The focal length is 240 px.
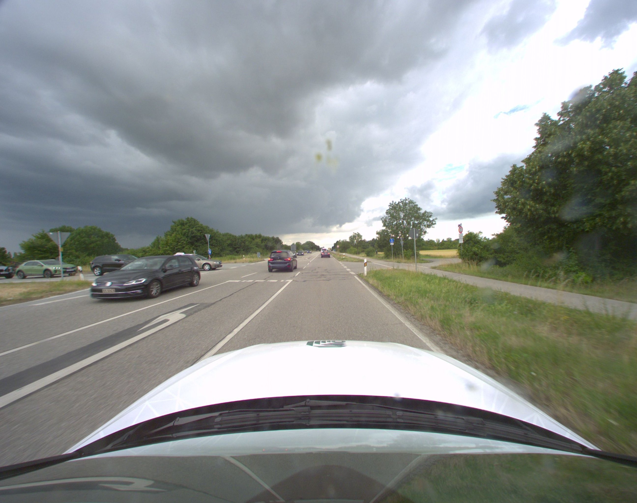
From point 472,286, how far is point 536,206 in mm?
4932

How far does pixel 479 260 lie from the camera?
18726mm

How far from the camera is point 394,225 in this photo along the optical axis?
33.4 metres

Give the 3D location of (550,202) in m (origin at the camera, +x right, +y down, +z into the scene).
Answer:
(9.94, -2.07, 10.41)

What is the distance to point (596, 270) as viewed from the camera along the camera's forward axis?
1035cm

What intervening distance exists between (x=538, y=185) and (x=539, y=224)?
245cm

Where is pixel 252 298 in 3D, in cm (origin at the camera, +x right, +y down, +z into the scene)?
(-232, 157, 779)

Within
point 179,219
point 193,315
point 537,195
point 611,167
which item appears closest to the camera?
point 193,315

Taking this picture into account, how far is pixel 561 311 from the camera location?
4.63 m

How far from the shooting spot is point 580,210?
10155 mm

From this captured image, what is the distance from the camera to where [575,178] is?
10.4m

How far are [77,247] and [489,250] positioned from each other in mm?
60751

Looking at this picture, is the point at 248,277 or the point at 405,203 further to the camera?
the point at 405,203

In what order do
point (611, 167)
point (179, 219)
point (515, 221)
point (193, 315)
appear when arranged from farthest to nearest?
1. point (179, 219)
2. point (515, 221)
3. point (611, 167)
4. point (193, 315)

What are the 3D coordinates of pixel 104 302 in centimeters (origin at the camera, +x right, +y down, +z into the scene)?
(-682, 163, 743)

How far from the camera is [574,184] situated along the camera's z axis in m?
9.37

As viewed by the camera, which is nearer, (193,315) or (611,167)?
(193,315)

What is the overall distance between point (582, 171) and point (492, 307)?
8289 millimetres

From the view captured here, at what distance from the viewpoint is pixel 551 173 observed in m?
9.99

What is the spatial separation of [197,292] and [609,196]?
15720mm

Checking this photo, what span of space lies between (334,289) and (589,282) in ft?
30.8

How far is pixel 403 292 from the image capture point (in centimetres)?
730

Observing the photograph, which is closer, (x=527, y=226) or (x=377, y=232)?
(x=527, y=226)
